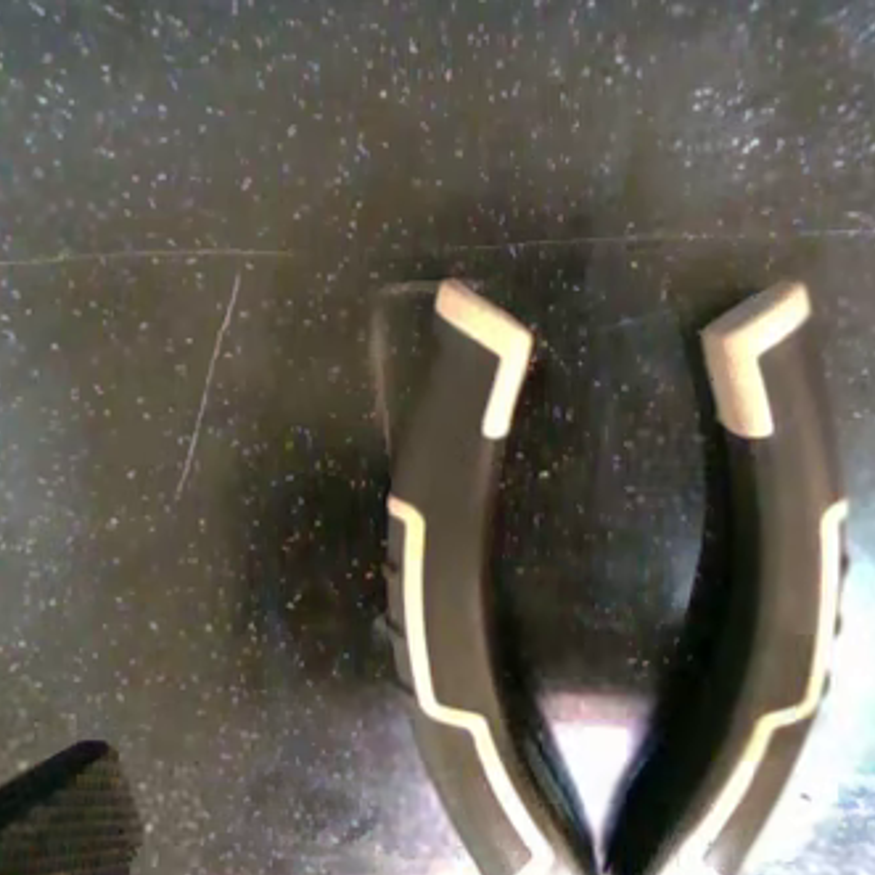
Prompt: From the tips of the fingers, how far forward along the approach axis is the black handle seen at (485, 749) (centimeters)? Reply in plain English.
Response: To be level with the black handle seen at (485, 749), the gripper must still advance 0.9 centimeters.

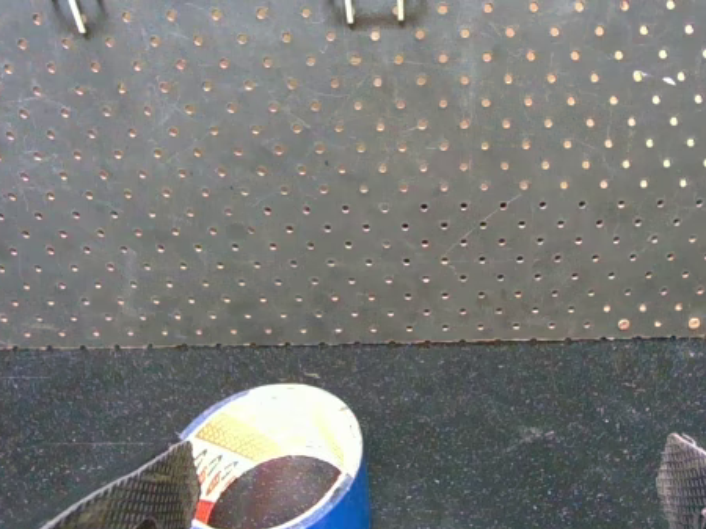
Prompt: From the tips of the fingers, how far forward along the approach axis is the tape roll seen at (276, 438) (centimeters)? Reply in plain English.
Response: To be level with the tape roll seen at (276, 438), the gripper must still advance 13.9 centimeters.

